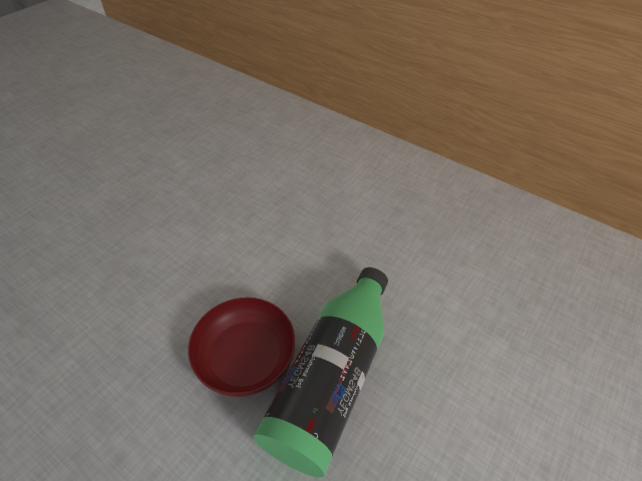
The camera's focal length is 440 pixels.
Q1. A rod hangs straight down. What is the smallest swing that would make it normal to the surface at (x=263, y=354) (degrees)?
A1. around 0°

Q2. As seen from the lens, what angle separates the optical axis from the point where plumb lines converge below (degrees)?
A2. around 40°

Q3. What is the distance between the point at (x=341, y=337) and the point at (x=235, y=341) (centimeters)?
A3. around 12.1 cm

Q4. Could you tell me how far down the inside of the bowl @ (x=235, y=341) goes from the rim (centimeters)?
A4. around 2.3 cm

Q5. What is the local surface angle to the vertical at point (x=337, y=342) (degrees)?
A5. around 89°

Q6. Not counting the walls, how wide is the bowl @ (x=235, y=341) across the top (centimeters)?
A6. around 9.8 cm

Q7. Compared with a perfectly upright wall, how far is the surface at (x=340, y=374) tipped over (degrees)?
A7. around 63°

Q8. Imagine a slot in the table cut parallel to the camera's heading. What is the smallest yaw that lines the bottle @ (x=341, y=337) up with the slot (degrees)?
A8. around 24°

